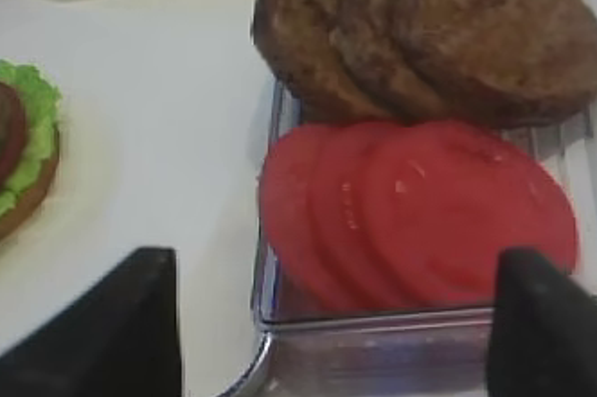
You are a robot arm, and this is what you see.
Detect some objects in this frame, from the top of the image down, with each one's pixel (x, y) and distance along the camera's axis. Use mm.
- red tomato slice: [283, 194], 302 mm
- red tomato slice: [441, 202], 309 mm
- red tomato slice: [340, 241], 290 mm

